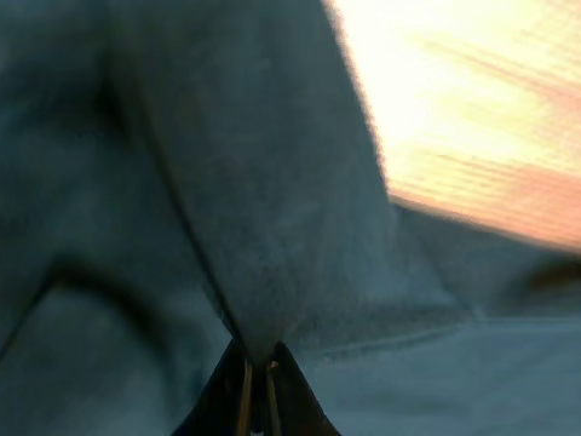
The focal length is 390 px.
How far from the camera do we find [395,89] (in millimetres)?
188

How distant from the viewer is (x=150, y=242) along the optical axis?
18.1 cm

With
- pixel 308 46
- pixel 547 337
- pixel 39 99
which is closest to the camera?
pixel 39 99

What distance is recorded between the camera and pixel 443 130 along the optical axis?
20.1 centimetres

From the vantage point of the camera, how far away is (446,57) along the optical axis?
193 millimetres

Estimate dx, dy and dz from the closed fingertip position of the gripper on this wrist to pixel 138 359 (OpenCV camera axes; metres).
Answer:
(-0.067, 0.036, 0.094)

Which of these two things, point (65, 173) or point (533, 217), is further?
point (533, 217)

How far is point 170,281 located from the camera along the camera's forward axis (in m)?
0.187

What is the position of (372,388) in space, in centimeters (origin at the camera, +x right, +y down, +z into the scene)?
(4.8, 10.0, 23.5)

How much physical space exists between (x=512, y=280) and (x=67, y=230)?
0.248 m

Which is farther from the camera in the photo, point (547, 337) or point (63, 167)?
point (547, 337)

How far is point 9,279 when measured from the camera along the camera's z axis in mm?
164

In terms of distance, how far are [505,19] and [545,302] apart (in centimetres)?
17.5

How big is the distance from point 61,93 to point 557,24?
0.240 meters

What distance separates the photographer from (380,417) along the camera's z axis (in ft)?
0.801

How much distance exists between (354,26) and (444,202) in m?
0.100

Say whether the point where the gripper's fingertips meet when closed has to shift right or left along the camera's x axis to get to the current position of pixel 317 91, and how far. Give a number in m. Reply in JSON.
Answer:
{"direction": "right", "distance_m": 0.021}

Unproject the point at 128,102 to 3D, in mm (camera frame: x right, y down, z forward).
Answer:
(-69, -49, 163)

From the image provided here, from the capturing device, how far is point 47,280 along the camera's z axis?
0.170m

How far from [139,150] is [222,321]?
0.301 feet

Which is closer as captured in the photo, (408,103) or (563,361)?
(408,103)

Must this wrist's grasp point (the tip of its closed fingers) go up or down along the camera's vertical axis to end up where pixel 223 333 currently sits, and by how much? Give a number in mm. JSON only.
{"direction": "down", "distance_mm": 25}

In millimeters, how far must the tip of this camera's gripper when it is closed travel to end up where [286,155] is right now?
114

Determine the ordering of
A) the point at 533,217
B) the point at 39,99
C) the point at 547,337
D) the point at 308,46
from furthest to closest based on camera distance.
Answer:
the point at 547,337, the point at 533,217, the point at 308,46, the point at 39,99

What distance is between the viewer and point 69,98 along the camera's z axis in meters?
0.156

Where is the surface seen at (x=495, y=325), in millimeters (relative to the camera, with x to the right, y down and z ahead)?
(126, 66, 250)

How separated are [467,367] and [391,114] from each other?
16.7 centimetres
